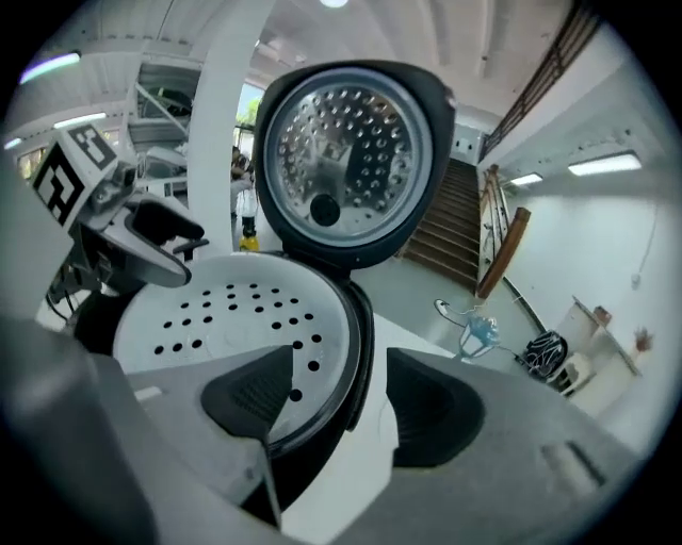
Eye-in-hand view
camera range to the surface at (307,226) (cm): 24.2
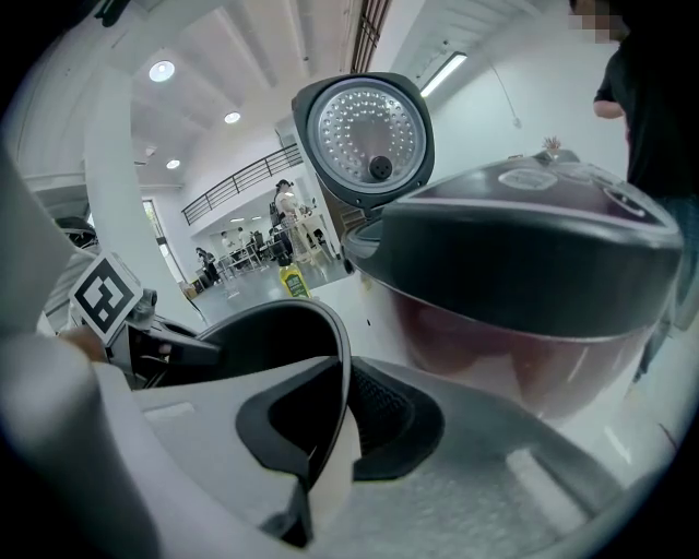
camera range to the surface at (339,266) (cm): 233.7
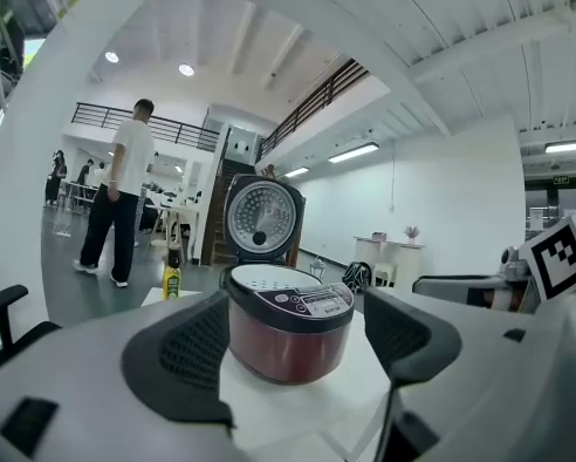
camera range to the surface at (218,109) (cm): 496.1
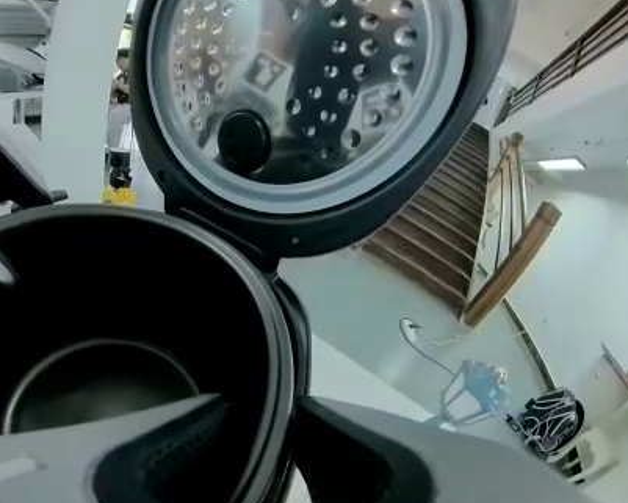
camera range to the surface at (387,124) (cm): 13.0
